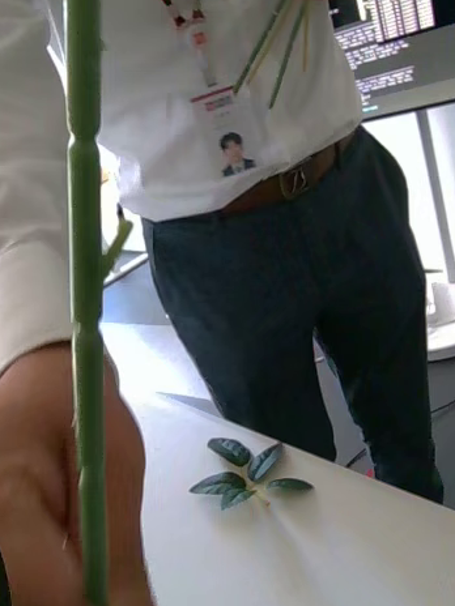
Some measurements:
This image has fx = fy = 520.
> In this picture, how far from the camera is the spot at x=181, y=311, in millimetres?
714 millimetres
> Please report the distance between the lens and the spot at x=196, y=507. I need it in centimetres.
52.7 centimetres
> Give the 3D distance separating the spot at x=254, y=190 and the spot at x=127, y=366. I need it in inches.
77.2 inches
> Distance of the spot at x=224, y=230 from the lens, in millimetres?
630 millimetres
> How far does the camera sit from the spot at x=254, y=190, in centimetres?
61.3 centimetres
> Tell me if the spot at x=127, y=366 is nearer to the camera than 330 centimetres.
yes
